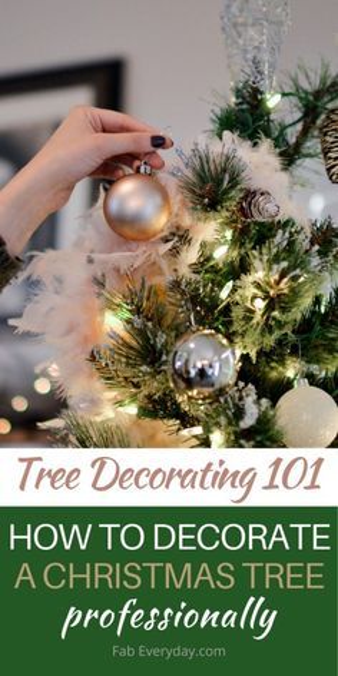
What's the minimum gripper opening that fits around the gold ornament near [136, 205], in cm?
6.6 cm.
